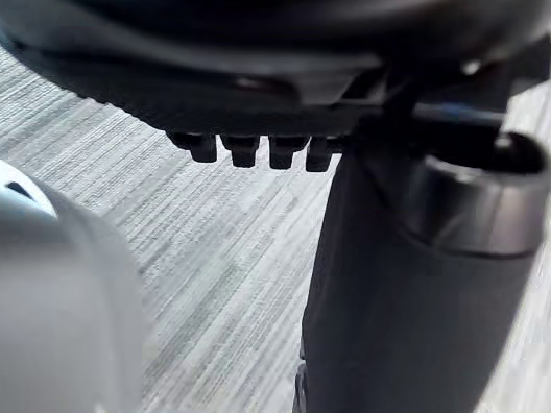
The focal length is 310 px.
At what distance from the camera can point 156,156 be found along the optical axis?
1.766ft

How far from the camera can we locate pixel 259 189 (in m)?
0.626

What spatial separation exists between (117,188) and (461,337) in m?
0.541

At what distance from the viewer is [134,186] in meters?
0.516

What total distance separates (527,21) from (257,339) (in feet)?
1.947

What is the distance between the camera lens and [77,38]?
2.58 inches

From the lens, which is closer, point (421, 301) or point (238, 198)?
point (421, 301)

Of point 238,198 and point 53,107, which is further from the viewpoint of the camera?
point 238,198

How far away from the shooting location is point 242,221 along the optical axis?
1.970ft

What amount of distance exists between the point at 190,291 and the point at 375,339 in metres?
0.528

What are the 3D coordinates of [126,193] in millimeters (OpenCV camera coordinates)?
(-246, -22, 510)

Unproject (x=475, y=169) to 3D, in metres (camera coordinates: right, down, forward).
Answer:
(0.027, -0.005, 0.043)

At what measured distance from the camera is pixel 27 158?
45.2cm

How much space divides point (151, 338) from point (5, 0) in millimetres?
527

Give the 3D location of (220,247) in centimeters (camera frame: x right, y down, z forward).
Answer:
(-10.3, 7.6, 57.4)

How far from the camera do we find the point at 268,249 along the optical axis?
2.033ft

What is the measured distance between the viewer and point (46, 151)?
464 millimetres

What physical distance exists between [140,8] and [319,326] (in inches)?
2.80

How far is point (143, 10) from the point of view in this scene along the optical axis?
6.0 centimetres

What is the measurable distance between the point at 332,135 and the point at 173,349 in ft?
1.812

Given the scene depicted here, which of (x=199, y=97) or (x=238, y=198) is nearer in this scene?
(x=199, y=97)
